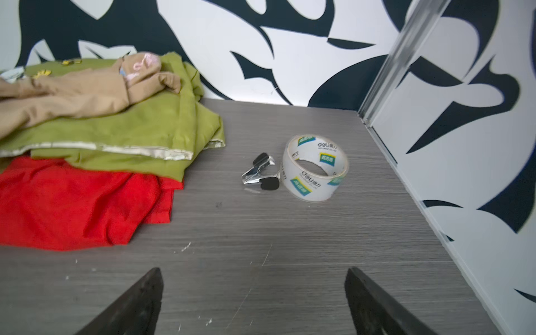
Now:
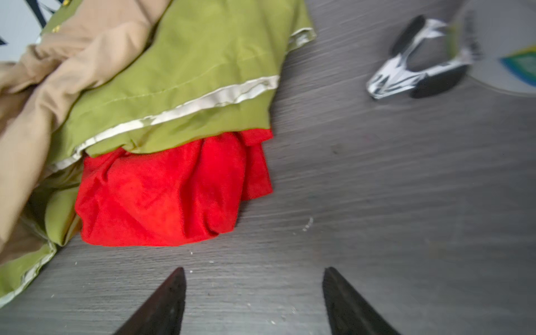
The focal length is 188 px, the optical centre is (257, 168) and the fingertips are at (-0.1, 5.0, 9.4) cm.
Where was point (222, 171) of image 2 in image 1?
[137, 197]
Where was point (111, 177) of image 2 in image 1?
[40, 175]
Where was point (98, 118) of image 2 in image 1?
[64, 133]
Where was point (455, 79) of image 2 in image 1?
[277, 184]
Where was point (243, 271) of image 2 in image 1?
[121, 278]
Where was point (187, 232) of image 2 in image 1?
[85, 234]
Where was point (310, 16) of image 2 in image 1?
[225, 136]
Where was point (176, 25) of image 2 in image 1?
[144, 109]
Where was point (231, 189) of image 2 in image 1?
[139, 210]
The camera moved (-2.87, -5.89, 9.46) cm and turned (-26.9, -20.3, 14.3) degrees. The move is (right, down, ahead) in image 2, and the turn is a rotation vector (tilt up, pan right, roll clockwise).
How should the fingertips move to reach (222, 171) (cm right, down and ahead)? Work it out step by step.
In image 1: (137, 197)
Lens distortion: small, but non-square pixels can throw off triangulation
Estimated depth ~ 15.6 cm
Right of the camera = (x - centre x) * depth / focal length = (222 - 257) * 15.6 / 188 = -2.9 cm
Down from the camera = (y - centre y) * depth / focal length = (171 - 168) * 15.6 / 188 = 0.2 cm
Offset = (right, down, depth) - fingertips = (-2.9, 0.2, 15.6) - (-0.1, 5.0, 9.4) = (-2.8, -4.8, 6.2) cm
Is that point where the fingertips would close? no
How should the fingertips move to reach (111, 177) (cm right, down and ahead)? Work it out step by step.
In image 1: (40, 175)
Lens distortion: small
Without the rotation = (40, 175) rotated by (26.9, 20.3, -14.3) degrees = (146, 128)
Parallax in y = 128 - 177 = -49 px
Pixels from centre = 128 - 168 = -40 px
Depth = (focal length * move down - pixels from centre * move ahead) / parallax = (188 * (-5.89) - (-40) * 9.46) / (-49) = (-1107.32 - (-378.4)) / (-49) = -728.92 / (-49) = 14.9 cm
Right of the camera = (x - centre x) * depth / focal length = (111 - 257) * 14.9 / 188 = -11.6 cm
Down from the camera = (y - centre y) * depth / focal length = (177 - 168) * 14.9 / 188 = 0.7 cm
Offset = (right, down, depth) - fingertips = (-11.6, 0.7, 14.9) - (-0.1, 5.0, 9.4) = (-11.5, -4.3, 5.5) cm
Is that point where the fingertips would close? no
